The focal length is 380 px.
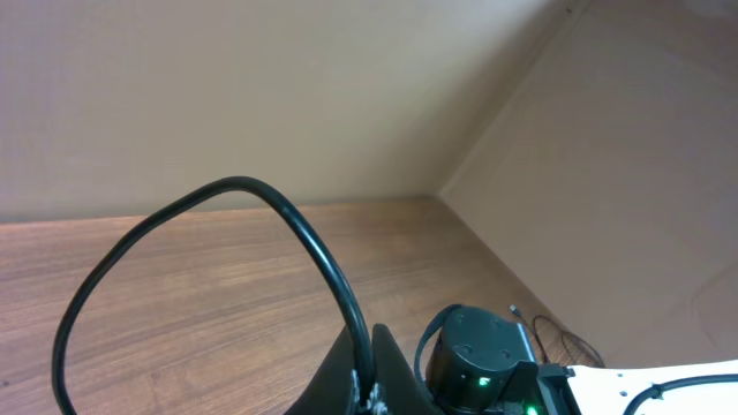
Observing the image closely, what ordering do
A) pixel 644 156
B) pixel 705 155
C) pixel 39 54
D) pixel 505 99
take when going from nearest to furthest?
pixel 39 54 < pixel 705 155 < pixel 644 156 < pixel 505 99

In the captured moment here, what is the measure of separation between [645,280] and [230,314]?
0.934 m

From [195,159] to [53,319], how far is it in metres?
0.300

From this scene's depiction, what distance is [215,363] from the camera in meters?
0.505

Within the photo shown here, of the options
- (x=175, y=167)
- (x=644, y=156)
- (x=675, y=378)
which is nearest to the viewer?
(x=675, y=378)

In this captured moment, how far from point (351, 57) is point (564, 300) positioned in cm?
84.9

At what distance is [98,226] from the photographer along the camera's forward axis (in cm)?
57.8

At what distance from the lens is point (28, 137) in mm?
471

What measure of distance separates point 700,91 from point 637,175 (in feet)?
0.690

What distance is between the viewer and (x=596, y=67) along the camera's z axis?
0.935m

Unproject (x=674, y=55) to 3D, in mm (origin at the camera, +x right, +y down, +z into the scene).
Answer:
(685, -344, 832)

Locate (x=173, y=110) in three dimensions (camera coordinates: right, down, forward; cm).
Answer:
(-29.2, -14.7, 55.3)

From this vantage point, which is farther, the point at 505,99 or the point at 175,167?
the point at 505,99

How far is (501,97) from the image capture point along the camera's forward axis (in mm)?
1073

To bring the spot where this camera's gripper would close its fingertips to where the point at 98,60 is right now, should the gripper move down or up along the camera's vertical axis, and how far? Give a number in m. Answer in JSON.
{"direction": "up", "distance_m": 0.216}

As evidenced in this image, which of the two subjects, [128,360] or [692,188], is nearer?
[128,360]

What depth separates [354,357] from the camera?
2.87 inches

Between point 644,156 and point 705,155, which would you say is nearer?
point 705,155

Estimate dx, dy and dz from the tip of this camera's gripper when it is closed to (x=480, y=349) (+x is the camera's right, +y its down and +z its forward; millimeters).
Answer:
(79, 66, 167)

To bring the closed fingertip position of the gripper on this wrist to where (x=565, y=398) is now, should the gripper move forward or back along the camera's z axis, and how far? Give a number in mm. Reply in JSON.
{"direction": "forward", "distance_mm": 208}

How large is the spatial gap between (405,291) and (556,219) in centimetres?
50.7

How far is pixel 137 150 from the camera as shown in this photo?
22.27 inches

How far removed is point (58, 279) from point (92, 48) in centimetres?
30.2

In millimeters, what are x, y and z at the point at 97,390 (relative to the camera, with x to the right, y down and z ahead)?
(-311, 207, 422)

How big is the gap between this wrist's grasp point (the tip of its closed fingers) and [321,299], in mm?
610

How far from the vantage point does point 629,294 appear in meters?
0.914

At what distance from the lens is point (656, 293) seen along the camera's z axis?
87.6 cm
